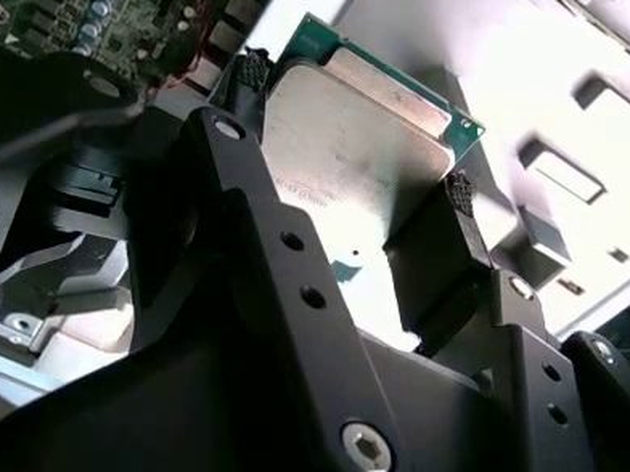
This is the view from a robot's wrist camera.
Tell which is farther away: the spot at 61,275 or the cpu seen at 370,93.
spot at 61,275
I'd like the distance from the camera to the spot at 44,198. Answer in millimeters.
106
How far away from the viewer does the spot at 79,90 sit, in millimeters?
104
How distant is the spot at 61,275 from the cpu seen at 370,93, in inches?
7.6
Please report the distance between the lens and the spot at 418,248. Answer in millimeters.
155
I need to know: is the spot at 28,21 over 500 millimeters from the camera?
No.
